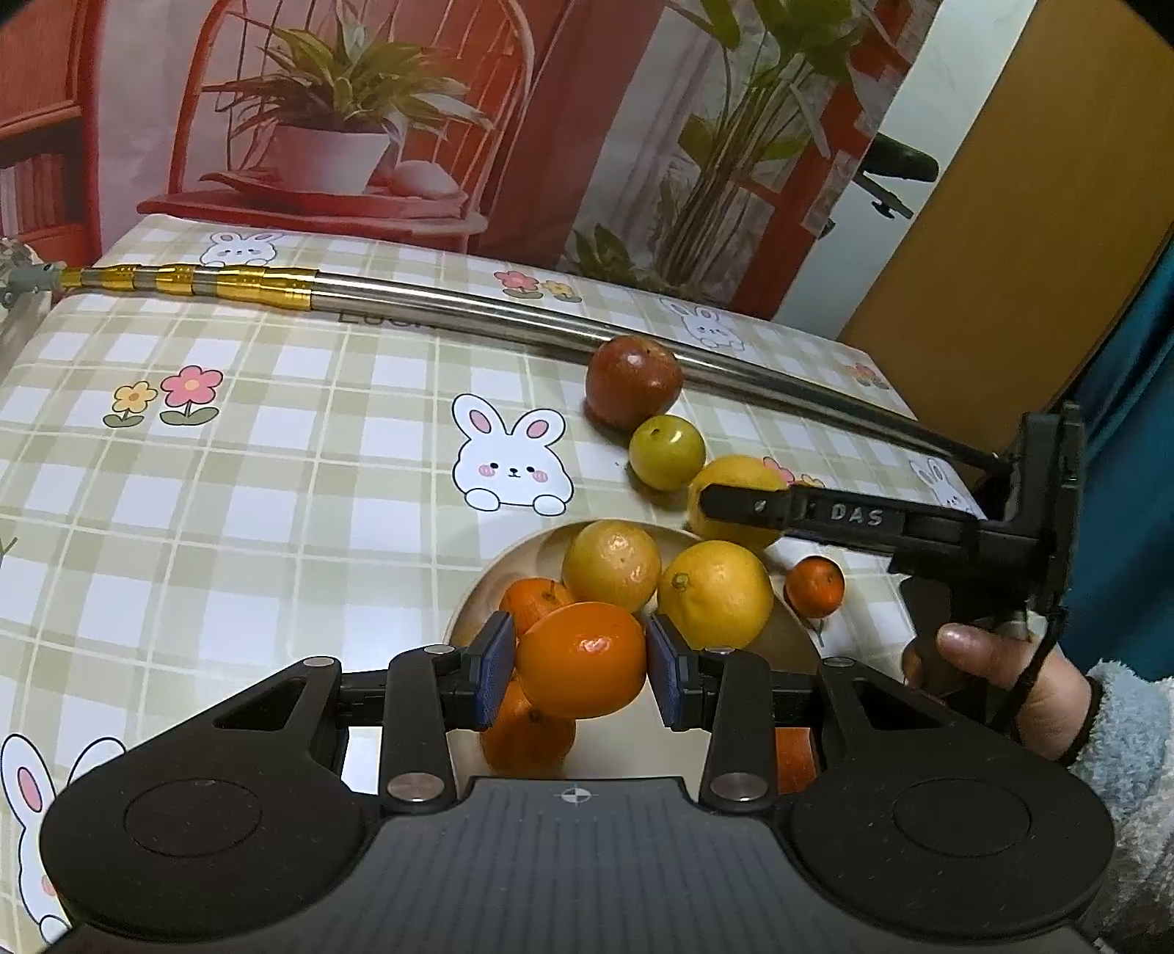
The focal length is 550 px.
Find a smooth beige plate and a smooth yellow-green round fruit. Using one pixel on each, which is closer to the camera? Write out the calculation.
Smooth beige plate: pixel (629, 743), depth ≈ 22.7 cm
Smooth yellow-green round fruit: pixel (666, 448), depth ≈ 32.3 cm
Depths: 22.7 < 32.3
Answer: smooth beige plate
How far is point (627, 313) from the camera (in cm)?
50.6
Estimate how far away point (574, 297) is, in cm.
49.1
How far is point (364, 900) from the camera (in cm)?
4.0
